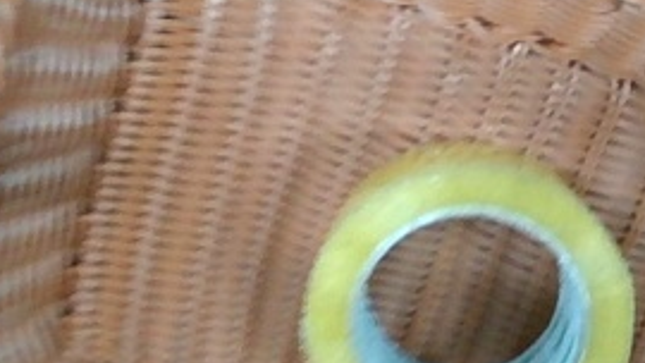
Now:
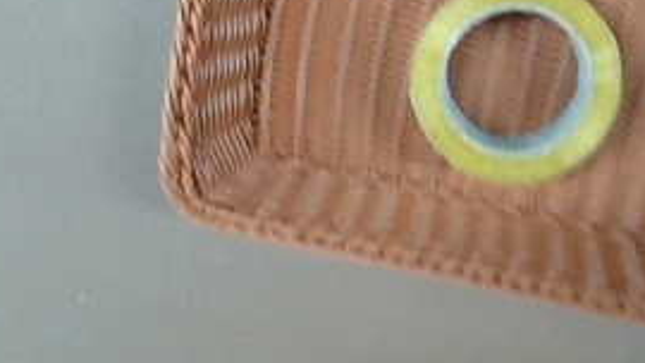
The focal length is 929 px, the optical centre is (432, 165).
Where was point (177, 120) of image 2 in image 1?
out of view
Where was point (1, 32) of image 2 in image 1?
out of view
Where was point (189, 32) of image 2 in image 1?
out of view
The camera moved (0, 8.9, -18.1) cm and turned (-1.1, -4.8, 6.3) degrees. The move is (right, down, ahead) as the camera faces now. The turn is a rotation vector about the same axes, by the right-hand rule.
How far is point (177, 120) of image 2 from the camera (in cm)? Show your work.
In image 1: out of view, so can't triangulate
Depth by eye ≈ 50.0 cm
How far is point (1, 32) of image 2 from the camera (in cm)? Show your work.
In image 1: out of view, so can't triangulate
Depth by eye ≈ 55.4 cm
